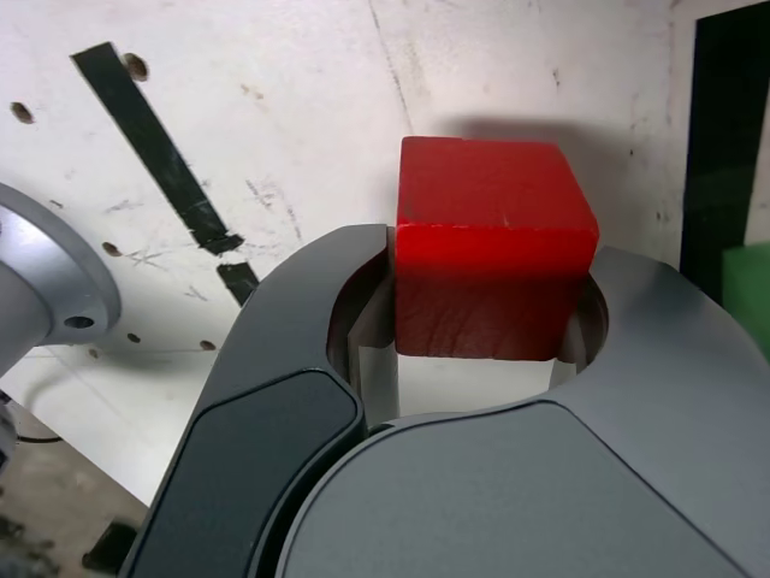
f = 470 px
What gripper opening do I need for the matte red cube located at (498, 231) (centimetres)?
3.7 cm
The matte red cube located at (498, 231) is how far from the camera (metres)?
0.087 m
